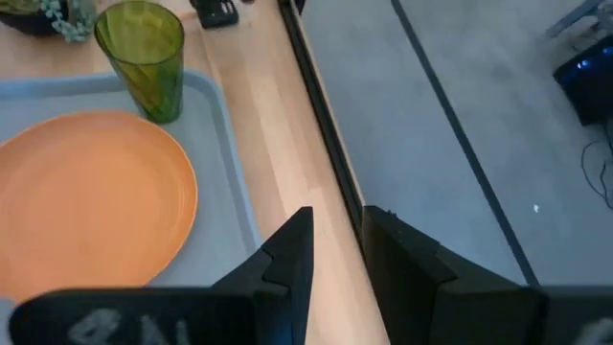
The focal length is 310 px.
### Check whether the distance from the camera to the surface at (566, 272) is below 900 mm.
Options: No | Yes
No

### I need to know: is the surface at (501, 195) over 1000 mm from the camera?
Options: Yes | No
Yes

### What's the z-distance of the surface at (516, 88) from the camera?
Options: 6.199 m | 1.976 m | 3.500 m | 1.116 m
1.976 m

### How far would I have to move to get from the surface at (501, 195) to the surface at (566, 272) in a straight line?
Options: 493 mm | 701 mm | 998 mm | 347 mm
493 mm

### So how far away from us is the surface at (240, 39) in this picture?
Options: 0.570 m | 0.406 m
0.570 m

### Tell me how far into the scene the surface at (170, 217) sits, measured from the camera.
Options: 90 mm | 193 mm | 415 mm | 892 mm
415 mm

